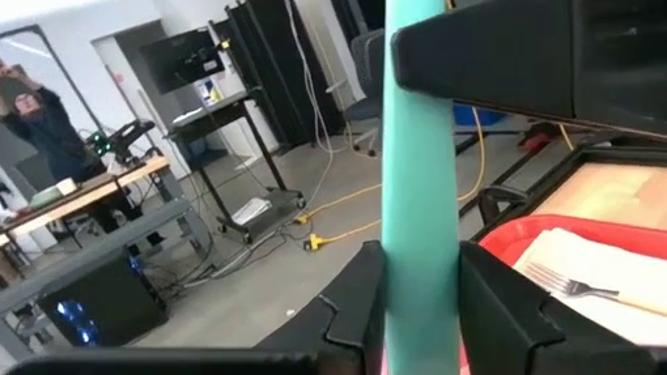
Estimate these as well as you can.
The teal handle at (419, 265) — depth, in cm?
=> I'd estimate 9.9 centimeters.
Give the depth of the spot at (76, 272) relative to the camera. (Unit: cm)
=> The camera is 266.2 centimeters from the spot at (76, 272).
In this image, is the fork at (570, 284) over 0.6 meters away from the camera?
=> No.
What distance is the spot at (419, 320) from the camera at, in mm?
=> 96 millimeters.
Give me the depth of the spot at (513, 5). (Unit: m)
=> Around 0.085 meters.
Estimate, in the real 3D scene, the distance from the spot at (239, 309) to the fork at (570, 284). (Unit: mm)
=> Just about 2344 millimeters.
